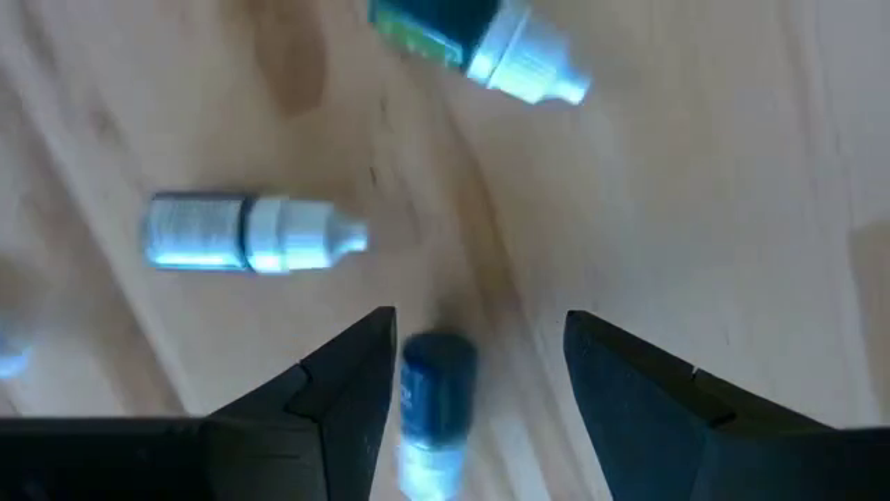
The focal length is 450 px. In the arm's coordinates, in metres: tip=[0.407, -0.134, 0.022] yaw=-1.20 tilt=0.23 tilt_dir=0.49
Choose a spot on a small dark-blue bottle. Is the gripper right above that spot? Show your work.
Small dark-blue bottle: pixel (437, 390)
Going straight down, the gripper lands at: (486, 320)
Error right in the picture ≈ -0.013 m
Error up in the picture ≈ -0.013 m
Picture right, in the arm's axes = (cos(yaw), sin(yaw)) = (cos(-1.20), sin(-1.20)) = (0.362, -0.932)
Picture up, in the arm's axes = (-sin(yaw), cos(yaw)) = (0.932, 0.362)
Move = error right × picture right + error up × picture up = -0.013 × (0.362, -0.932) + (-0.013) × (0.932, 0.362) = (-0.017, 0.007) m
Target = tip + move = (0.407, -0.134) + (-0.017, 0.007) = (0.390, -0.127) m
Length of the move = √((-0.017)² + 0.007²) = 0.018 m
Lined up (within 0.02 m)? 0.018 < 0.02, so yes
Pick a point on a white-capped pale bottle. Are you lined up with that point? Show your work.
White-capped pale bottle: pixel (251, 233)
Going straight down, the gripper lands at: (486, 320)
Error right in the picture ≈ -0.053 m
Error up in the picture ≈ 0.026 m
Picture right, in the arm's axes = (cos(yaw), sin(yaw)) = (cos(-1.20), sin(-1.20)) = (0.362, -0.932)
Picture up, in the arm's axes = (-sin(yaw), cos(yaw)) = (0.932, 0.362)
Move = error right × picture right + error up × picture up = -0.053 × (0.362, -0.932) + 0.026 × (0.932, 0.362) = (0.005, 0.059) m
Target = tip + move = (0.407, -0.134) + (0.005, 0.059) = (0.412, -0.075) m
Length of the move = √(0.005² + 0.059²) = 0.059 m
Lined up (within 0.02 m)? 0.059 ≥ 0.02, so no
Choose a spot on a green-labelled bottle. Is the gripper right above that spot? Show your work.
Green-labelled bottle: pixel (479, 39)
Going straight down, the gripper lands at: (486, 320)
Error right in the picture ≈ -0.003 m
Error up in the picture ≈ 0.066 m
Picture right, in the arm's axes = (cos(yaw), sin(yaw)) = (cos(-1.20), sin(-1.20)) = (0.362, -0.932)
Picture up, in the arm's axes = (-sin(yaw), cos(yaw)) = (0.932, 0.362)
Move = error right × picture right + error up × picture up = -0.003 × (0.362, -0.932) + 0.066 × (0.932, 0.362) = (0.060, 0.027) m
Target = tip + move = (0.407, -0.134) + (0.060, 0.027) = (0.467, -0.107) m
Length of the move = √(0.060² + 0.027²) = 0.066 m
Lined up (within 0.02 m)? 0.066 ≥ 0.02, so no
